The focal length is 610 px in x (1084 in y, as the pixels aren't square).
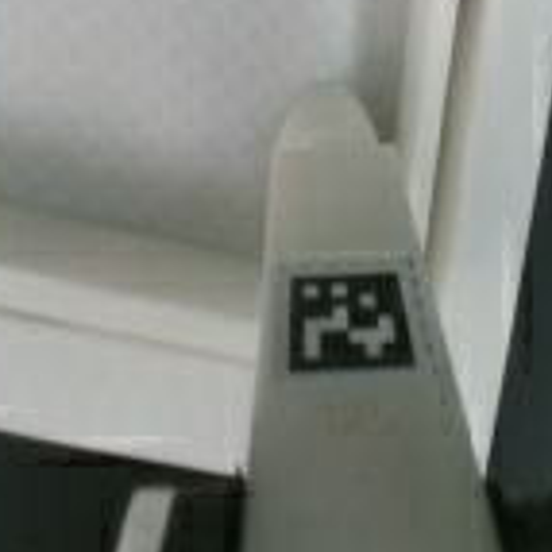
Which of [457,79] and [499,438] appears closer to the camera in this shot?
[457,79]

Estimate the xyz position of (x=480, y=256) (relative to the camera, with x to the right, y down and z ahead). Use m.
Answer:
(0.056, -0.003, 0.162)

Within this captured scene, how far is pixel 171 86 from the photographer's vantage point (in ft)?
0.611

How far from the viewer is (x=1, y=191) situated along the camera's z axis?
194 millimetres

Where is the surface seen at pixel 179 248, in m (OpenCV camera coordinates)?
(-0.030, -0.005, 0.194)

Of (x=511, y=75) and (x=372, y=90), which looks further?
(x=372, y=90)

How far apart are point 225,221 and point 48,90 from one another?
0.057 metres

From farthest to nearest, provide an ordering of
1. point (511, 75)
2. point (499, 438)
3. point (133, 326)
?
1. point (499, 438)
2. point (133, 326)
3. point (511, 75)

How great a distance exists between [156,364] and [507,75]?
105 millimetres

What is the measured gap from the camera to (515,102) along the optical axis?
5.98 inches

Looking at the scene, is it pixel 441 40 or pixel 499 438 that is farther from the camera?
pixel 499 438

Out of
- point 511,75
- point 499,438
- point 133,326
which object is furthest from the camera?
point 499,438

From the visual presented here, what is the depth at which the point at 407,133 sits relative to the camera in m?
0.176

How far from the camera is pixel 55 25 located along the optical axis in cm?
18.2

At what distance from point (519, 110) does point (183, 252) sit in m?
0.102

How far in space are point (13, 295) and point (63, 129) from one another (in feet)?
0.107

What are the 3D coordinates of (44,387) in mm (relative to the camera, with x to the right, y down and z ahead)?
(-64, 17, 177)

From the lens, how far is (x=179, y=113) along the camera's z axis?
0.188 metres

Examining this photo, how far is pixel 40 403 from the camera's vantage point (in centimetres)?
17.8

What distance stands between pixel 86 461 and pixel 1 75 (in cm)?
7.8

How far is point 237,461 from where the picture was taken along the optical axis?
0.181 meters

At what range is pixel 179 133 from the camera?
0.189 meters

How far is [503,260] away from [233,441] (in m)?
0.081
